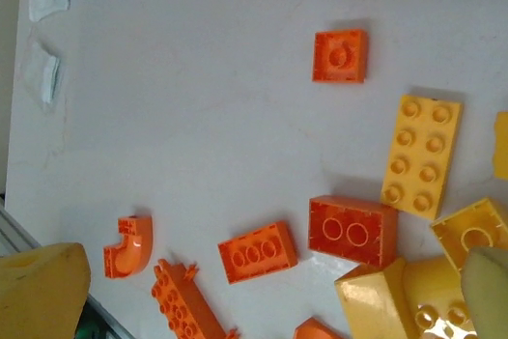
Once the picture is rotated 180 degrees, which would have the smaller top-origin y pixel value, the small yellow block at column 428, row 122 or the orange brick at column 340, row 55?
The small yellow block
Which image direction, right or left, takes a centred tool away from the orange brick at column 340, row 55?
Left
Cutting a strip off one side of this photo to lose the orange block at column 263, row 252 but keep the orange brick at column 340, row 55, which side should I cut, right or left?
Left
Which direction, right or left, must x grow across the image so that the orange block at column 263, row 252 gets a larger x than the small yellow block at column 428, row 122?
Left
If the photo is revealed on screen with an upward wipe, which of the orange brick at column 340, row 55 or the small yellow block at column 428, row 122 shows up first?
The small yellow block
